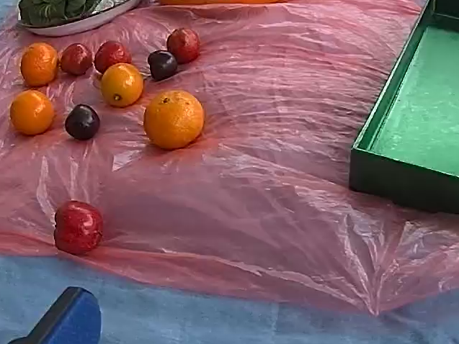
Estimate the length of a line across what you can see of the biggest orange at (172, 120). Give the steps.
Real span ≈ 4.4 cm
Opposite edges: (143, 120), (204, 120)
Span in pixels = 204 - 143 = 61 px
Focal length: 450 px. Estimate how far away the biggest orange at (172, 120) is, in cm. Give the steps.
Distance from the camera = focal length * real span / span in pixels = 450 * 4.4 / 61 = 32.5 cm
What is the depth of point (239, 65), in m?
0.374
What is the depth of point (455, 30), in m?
0.433
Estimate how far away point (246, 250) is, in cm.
24.0
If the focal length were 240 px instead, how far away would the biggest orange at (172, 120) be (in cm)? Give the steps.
Distance from the camera = focal length * real span / span in pixels = 240 * 4.4 / 61 = 17.3 cm
